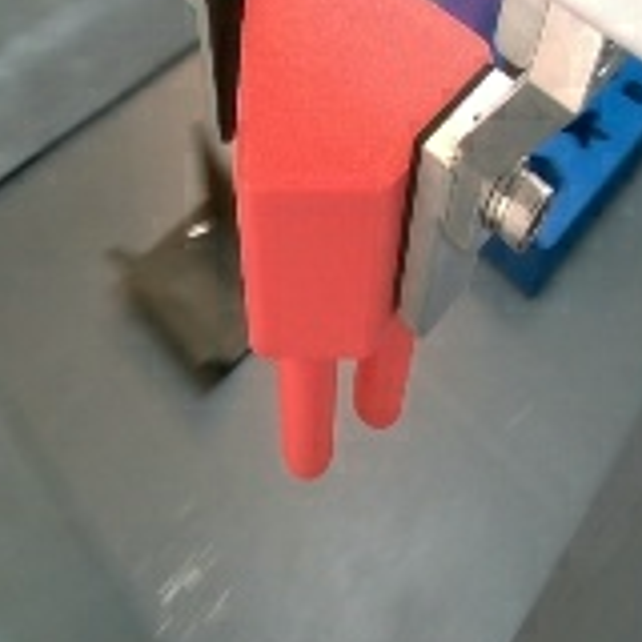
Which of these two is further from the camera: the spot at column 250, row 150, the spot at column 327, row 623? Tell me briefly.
The spot at column 327, row 623 lies farther out.
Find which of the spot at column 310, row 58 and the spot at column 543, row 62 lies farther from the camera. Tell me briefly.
The spot at column 310, row 58, it's more distant.
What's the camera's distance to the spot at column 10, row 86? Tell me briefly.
I'd estimate 58.5 centimetres.
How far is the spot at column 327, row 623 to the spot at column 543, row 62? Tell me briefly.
36.6 centimetres or so.
